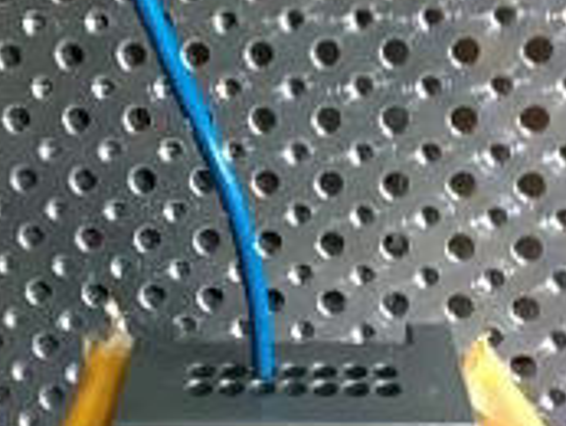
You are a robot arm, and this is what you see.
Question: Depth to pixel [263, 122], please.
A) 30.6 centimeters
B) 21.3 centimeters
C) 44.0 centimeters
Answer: A

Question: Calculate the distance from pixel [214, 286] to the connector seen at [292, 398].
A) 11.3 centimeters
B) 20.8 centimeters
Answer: B

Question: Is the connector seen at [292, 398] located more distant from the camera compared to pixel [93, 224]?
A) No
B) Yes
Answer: A

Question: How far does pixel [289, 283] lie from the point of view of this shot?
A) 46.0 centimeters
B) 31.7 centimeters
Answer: B

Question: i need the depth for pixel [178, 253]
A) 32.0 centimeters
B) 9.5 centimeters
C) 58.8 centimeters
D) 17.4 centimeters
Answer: A

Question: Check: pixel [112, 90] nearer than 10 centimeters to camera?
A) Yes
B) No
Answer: B

